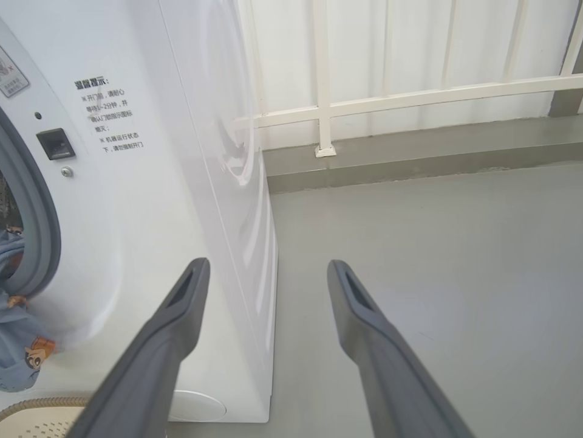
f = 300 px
**The white railed wall at pixel (416, 91) — depth? In millimeters, please.**
953 millimetres

**What's the range from the camera to pixel (504, 419)? In millimeters, please.**
422 millimetres

**How far into the scene is pixel (290, 393), counting from the camera? In millimeters, please.**
476 millimetres

**Could you estimate how far pixel (410, 232) is from the camera? In millimeters, please.**
804 millimetres

**Is pixel (319, 178) farther from the camera than pixel (142, 155)? True or false?**
true

**Need depth of pixel (542, 40) from the camera. In millimeters, please.**
889 millimetres

**Measure how far the white railed wall at pixel (416, 91) and pixel (502, 412) are from each other. In millimeters, please.**
852 millimetres

**What's the range from the camera to pixel (502, 412)? In millimeters, please.**
431 millimetres

